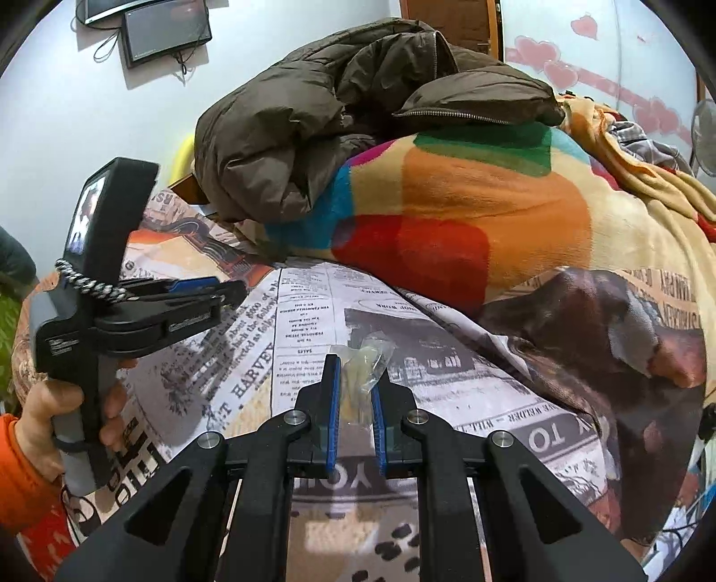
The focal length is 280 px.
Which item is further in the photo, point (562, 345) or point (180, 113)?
point (180, 113)

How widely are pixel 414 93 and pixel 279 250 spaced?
10.61 inches

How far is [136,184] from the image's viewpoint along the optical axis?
9.8 centimetres

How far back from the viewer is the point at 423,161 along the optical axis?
0.760 ft

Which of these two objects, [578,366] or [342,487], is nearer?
[342,487]

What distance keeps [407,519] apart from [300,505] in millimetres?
58

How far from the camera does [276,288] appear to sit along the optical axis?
9.19 inches

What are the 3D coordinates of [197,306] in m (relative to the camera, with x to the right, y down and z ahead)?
(-0.085, 0.006, 0.137)

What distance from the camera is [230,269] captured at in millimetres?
265

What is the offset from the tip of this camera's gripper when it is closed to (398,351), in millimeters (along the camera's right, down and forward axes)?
(31, 0, 50)

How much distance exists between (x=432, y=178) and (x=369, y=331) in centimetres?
15.1

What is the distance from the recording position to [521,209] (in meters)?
0.198

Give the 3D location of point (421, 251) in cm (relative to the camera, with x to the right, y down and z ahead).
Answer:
(6.6, -4.1, 24.4)

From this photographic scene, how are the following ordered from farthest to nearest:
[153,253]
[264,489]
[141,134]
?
[141,134], [153,253], [264,489]

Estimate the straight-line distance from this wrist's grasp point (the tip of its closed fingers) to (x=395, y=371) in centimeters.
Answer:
5.0

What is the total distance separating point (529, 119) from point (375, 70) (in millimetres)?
187

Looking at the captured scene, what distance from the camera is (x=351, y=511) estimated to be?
0.114 meters

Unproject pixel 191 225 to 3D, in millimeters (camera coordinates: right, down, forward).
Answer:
(-336, -150, 504)

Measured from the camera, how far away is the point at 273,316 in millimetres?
213

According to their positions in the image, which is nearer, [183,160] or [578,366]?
[578,366]

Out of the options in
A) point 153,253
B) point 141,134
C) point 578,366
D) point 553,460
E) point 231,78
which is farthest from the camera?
point 231,78

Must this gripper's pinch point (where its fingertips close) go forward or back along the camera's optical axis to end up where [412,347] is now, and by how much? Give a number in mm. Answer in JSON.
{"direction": "forward", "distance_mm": 52}

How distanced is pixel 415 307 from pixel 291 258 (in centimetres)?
16.5

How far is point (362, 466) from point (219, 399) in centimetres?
10.7

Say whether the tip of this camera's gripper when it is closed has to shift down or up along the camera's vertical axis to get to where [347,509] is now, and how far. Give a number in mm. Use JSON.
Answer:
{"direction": "down", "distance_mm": 77}

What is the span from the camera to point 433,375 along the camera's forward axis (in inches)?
6.46

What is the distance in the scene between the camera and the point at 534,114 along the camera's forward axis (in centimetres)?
19.7
